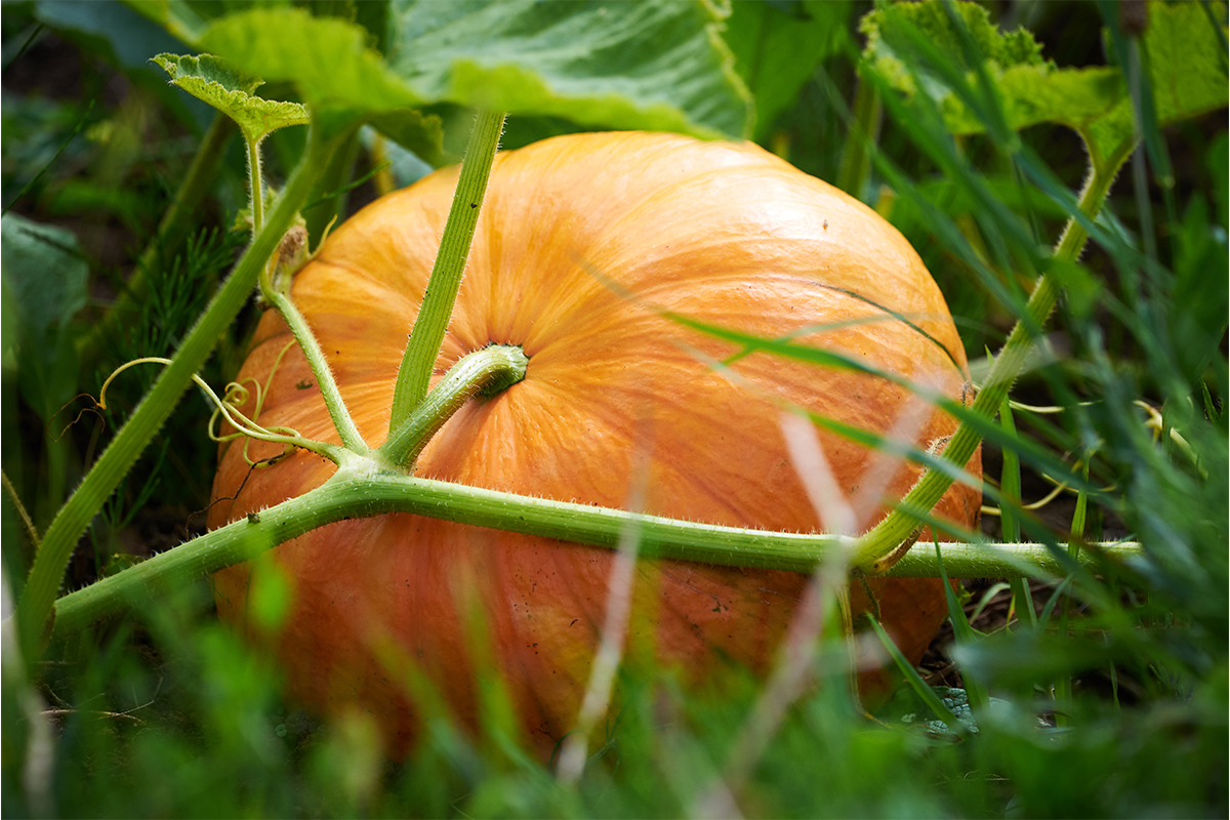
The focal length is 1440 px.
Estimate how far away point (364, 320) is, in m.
0.663
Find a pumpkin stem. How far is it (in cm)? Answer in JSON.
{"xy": [990, 393], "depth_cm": 54.0}
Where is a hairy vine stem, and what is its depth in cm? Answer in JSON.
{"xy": [158, 405], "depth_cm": 54.8}
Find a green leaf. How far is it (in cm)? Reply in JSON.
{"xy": [309, 56], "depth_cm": 45.2}
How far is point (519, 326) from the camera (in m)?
0.642
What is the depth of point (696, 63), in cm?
55.2
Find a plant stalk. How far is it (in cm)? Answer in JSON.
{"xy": [548, 524], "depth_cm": 54.7}
